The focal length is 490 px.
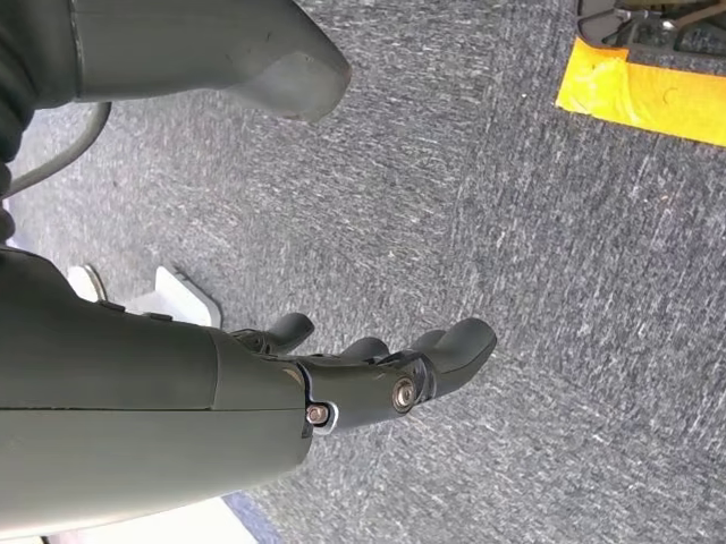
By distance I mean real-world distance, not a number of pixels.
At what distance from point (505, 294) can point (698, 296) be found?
228mm

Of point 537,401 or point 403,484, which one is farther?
point 403,484

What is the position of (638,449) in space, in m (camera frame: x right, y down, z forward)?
(0.343, 0.222, 0.605)

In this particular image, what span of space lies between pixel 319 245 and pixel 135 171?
0.761m

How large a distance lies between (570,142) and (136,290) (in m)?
1.342

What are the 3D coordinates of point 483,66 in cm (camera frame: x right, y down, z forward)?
(16.0, -27.4, 65.3)

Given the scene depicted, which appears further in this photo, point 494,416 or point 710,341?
point 494,416

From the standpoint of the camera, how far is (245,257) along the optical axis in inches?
43.05

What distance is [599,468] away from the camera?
2.103ft

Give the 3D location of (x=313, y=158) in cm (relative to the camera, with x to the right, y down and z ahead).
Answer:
(-9.1, -20.9, 89.7)

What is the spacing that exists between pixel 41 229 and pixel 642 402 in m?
2.278

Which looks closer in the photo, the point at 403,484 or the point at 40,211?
the point at 403,484

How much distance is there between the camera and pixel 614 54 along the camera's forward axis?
0.548 meters

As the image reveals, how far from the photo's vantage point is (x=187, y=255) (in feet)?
4.153

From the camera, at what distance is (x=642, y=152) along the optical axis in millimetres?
547

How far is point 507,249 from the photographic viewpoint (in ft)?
2.216

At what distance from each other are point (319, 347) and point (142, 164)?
78.2 cm

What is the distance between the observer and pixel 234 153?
105.6 cm

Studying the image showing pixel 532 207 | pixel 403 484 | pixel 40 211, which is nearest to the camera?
pixel 532 207

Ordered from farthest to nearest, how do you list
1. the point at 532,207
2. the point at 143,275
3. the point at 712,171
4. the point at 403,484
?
the point at 143,275, the point at 403,484, the point at 532,207, the point at 712,171

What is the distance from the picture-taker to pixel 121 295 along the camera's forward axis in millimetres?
1599

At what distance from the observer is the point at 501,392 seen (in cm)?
71.8

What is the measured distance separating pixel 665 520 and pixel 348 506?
0.595 meters
